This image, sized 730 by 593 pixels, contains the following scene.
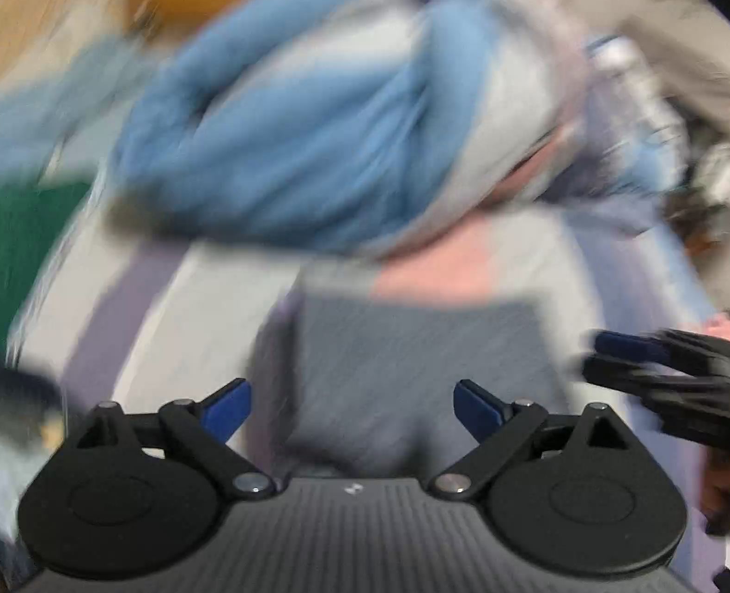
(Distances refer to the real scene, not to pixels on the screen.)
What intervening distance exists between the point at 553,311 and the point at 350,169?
0.33 m

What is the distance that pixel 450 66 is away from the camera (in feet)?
1.05

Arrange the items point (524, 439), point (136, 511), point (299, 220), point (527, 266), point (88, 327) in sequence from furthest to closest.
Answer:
1. point (527, 266)
2. point (299, 220)
3. point (88, 327)
4. point (524, 439)
5. point (136, 511)

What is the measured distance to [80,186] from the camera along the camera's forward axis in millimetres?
318

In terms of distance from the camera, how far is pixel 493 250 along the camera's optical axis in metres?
0.48

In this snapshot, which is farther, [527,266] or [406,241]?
[527,266]

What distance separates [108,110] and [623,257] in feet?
3.68

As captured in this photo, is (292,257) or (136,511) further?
(292,257)

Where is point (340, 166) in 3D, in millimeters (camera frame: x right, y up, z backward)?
(-22, 123, -307)

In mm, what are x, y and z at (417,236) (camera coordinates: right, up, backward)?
(55, 64, -358)

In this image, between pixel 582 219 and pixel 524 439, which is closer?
pixel 524 439

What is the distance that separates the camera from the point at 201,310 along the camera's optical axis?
29.0 centimetres

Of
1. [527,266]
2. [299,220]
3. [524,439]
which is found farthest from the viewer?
[527,266]

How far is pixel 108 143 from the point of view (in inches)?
16.34

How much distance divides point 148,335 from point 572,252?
2.149ft

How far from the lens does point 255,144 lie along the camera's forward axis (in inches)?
11.41

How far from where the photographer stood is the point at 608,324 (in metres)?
0.45

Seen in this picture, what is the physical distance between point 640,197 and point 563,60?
0.39 meters

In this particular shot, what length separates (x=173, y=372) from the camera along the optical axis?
0.25 metres

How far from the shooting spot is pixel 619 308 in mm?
490

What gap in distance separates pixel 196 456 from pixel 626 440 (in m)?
0.11

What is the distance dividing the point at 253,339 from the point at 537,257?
17.40 inches

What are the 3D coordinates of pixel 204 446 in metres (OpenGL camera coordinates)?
(-0.038, -0.035, -0.069)
